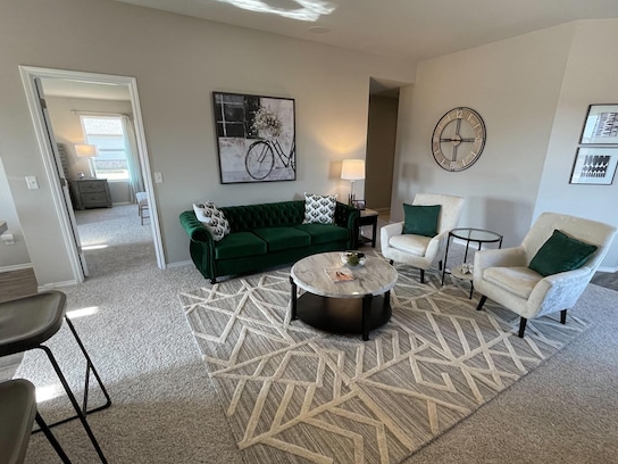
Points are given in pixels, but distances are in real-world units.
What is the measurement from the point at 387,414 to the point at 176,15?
14.4ft

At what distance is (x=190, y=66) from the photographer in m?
3.80

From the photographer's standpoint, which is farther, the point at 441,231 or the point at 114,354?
the point at 441,231

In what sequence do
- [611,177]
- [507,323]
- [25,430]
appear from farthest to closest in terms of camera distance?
[611,177] → [507,323] → [25,430]

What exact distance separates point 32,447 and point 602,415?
3316 millimetres

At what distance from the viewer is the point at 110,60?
3439 millimetres

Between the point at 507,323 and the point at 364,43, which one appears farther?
the point at 364,43

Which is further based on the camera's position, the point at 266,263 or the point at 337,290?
the point at 266,263

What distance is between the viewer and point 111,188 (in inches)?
329

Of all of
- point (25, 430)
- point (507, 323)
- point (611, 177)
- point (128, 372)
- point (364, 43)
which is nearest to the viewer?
point (25, 430)

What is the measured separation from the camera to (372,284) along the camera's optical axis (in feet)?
8.29

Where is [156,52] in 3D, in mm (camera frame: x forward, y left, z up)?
(3613, 1679, 1972)

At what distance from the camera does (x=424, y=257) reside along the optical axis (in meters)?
3.44

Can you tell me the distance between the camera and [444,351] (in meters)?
2.38

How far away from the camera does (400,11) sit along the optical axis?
11.0 ft

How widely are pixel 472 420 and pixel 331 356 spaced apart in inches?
39.7

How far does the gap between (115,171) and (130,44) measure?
20.0 feet

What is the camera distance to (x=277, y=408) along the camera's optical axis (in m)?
1.90

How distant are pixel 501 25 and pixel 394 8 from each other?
4.68 ft

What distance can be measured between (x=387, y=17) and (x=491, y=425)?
3.92m

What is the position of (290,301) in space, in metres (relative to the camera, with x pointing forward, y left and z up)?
(3.19, 0.18, -0.73)

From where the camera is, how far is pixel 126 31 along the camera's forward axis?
345 cm

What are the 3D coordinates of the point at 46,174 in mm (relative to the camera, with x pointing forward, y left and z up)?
(3398, 2720, 587)
